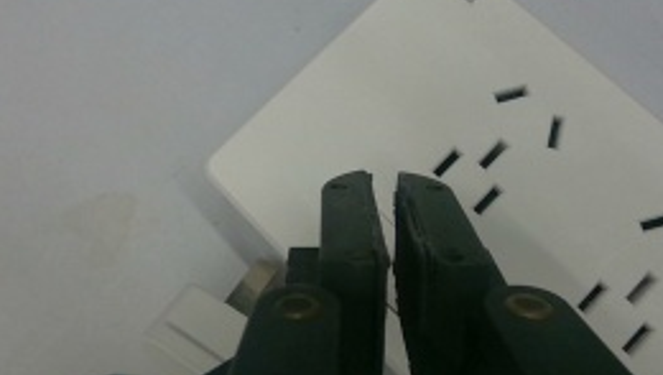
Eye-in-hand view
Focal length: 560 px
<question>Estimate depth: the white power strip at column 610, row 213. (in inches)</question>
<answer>4.9 inches.</answer>
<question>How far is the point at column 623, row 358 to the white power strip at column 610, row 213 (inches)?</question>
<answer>1.3 inches.</answer>
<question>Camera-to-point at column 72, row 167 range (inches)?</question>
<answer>6.2 inches.</answer>
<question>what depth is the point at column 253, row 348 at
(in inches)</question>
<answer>2.5 inches.</answer>
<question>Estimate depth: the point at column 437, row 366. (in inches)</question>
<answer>3.0 inches.</answer>
